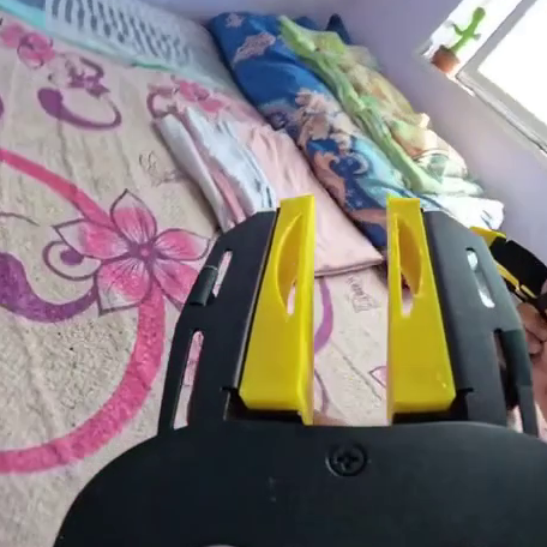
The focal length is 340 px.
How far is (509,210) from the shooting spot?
3.717 feet

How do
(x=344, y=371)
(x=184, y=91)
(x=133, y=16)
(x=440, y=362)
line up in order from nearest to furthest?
(x=440, y=362) → (x=344, y=371) → (x=184, y=91) → (x=133, y=16)

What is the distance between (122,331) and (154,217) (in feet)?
0.560

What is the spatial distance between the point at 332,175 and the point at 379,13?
1.279 metres

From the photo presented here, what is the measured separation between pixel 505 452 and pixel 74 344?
28.5 cm

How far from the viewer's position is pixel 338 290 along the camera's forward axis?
1.816 ft

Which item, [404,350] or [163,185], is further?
[163,185]

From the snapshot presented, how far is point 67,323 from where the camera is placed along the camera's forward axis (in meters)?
0.259

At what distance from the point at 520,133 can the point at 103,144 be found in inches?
56.95

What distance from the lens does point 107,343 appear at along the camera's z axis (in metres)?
0.271

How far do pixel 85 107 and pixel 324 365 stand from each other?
498 mm

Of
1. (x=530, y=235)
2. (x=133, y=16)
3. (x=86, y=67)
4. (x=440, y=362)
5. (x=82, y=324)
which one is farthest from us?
(x=530, y=235)

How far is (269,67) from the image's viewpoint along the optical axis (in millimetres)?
948

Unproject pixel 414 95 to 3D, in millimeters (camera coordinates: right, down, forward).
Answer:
(630, -812, 1304)

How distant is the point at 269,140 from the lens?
2.610 feet

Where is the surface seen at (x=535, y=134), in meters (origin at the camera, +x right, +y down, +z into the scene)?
(1.115, -0.561, 1.062)

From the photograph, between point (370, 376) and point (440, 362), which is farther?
point (370, 376)

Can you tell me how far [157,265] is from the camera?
0.364 m

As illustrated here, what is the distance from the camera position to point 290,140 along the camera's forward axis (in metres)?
0.852

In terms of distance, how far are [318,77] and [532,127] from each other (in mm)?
987

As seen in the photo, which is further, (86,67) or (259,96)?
(259,96)

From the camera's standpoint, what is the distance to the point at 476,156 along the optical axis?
3.873 ft

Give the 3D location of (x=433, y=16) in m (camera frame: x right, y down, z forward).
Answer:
(0.727, -1.228, 1.172)
